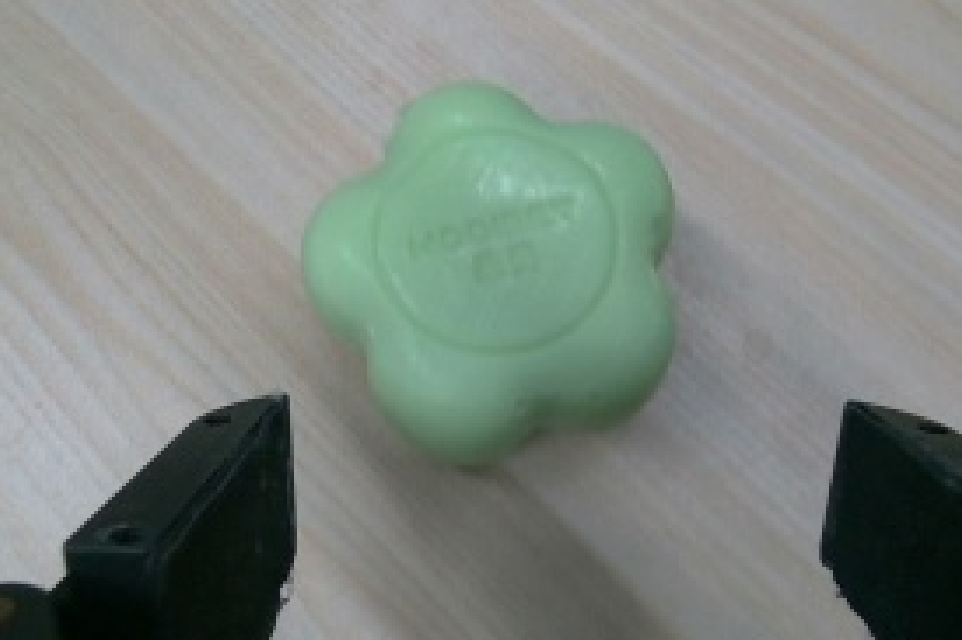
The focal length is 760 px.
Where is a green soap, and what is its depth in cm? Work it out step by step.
Pixel: (484, 250)
Edge pixels: (378, 401), (638, 141)
Size in the image = √((638 - 378)² + (401 - 141)²) = 368 px
Real size ≈ 6.2 cm
Distance = focal length × real size / size in the image = 760 × 6.2 / 368 = 12.8 cm
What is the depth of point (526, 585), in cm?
14.5
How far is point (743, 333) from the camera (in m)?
0.155
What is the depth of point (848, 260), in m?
0.158
